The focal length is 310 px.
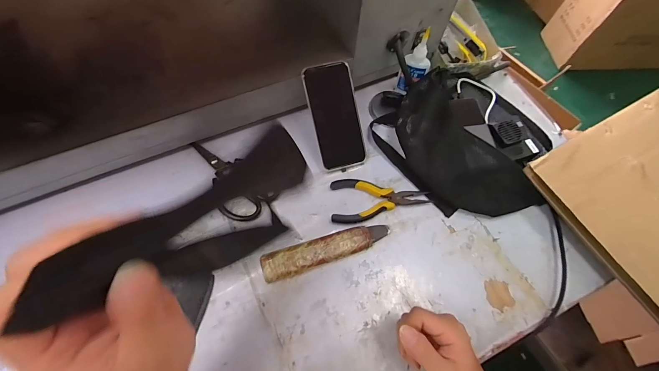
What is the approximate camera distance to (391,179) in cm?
50.7

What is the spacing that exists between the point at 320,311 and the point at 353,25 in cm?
40.9

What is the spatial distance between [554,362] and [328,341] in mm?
1041

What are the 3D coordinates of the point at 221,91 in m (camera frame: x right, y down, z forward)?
(-0.167, -0.145, 0.474)

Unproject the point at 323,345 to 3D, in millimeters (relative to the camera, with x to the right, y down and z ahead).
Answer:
(-7, 210, 404)

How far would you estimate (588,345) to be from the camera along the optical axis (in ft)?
3.333

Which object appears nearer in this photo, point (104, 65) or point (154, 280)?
point (154, 280)

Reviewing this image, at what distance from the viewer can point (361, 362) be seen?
1.305ft

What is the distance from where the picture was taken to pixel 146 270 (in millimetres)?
159

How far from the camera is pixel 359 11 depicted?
1.407 feet

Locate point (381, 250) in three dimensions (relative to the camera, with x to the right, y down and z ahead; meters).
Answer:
(0.078, 0.097, 0.459)

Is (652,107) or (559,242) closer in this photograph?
(559,242)

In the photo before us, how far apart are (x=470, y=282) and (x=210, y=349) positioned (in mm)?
366

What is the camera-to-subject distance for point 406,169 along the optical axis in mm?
500

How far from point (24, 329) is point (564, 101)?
206.0 centimetres

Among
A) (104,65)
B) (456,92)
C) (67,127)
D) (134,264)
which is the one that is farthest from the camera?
(456,92)

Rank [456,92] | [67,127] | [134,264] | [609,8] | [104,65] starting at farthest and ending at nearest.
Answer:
1. [609,8]
2. [456,92]
3. [104,65]
4. [67,127]
5. [134,264]

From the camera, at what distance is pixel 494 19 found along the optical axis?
2006mm

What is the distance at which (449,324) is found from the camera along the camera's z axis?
34.4cm

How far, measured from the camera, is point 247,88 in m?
0.478

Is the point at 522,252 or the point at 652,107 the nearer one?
the point at 522,252

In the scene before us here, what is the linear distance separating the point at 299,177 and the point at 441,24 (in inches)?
13.88

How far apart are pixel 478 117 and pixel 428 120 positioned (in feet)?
0.357
